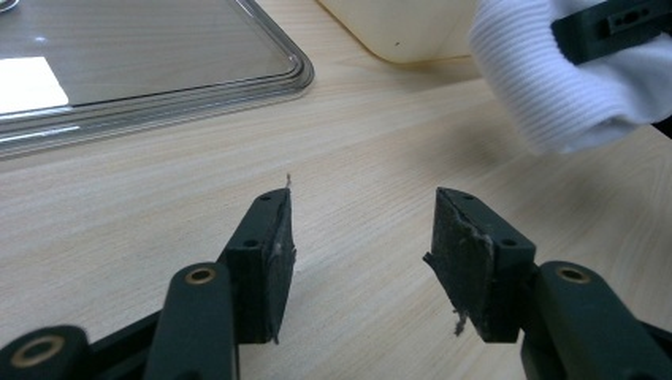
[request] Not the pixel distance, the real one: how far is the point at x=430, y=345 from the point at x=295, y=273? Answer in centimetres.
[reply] 6.1 cm
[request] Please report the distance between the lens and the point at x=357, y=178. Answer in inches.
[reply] 7.1 in
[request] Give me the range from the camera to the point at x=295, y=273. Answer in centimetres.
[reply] 13.5 cm
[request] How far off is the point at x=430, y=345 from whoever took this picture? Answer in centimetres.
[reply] 13.6 cm
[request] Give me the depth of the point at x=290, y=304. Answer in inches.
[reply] 5.0 in
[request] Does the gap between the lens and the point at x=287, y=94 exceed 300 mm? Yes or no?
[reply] no
